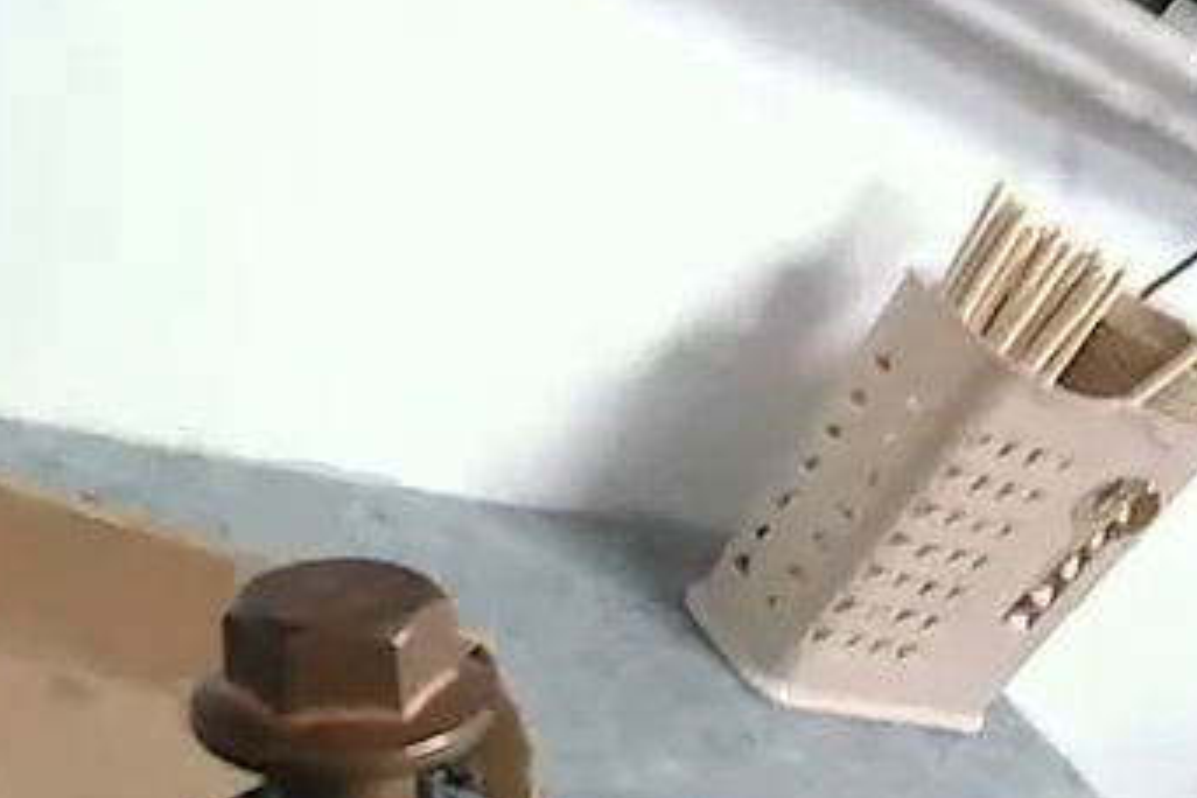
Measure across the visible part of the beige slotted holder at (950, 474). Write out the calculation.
Physical size ≈ 15.6 cm
Edges: (822, 710), (1048, 381)
Apparent size = √((1048 - 822)² + (710 - 381)²) = 399 px
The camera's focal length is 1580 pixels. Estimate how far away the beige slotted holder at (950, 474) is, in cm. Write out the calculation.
Depth = focal length · physical size / apparent size = 1580 · 15.6 / 399 = 61.8 cm
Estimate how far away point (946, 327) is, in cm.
57.1
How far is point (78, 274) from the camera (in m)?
0.50
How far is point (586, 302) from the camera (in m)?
0.60
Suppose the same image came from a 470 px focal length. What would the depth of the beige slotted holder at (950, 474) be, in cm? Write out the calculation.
Depth = focal length · physical size / apparent size = 470 · 15.6 / 399 = 18.4 cm
